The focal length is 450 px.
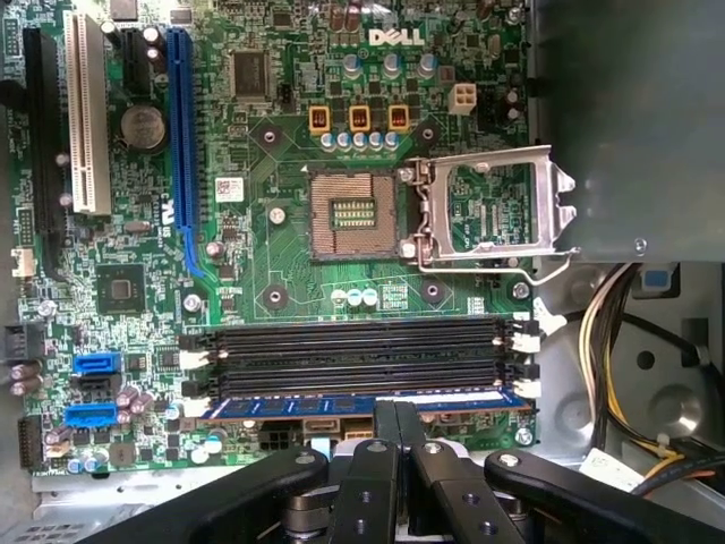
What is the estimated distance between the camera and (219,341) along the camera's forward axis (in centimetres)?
20.2

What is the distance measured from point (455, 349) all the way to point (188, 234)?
13.3cm

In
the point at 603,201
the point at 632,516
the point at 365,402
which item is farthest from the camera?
the point at 365,402

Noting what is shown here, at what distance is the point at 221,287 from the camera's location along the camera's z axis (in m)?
0.210

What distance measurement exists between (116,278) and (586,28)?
23.1 cm

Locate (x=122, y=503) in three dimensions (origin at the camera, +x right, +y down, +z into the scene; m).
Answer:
(-0.117, 0.110, 0.215)

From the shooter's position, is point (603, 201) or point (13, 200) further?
point (13, 200)

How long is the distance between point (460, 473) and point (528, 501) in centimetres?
1.6

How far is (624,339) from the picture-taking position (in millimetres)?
231

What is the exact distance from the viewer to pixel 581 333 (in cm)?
21.8

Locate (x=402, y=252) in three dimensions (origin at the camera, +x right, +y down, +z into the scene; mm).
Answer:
(19, -12, 212)

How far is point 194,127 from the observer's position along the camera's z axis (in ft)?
0.672

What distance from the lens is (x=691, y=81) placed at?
0.417 feet

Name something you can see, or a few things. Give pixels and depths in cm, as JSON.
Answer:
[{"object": "motherboard", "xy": [284, 273], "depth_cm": 21.2}, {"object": "ram", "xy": [363, 404], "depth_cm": 19.9}]

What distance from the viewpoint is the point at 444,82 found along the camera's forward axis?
0.211 m

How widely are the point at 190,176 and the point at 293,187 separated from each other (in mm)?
46

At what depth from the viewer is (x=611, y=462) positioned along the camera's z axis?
196mm

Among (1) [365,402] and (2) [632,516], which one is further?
(1) [365,402]
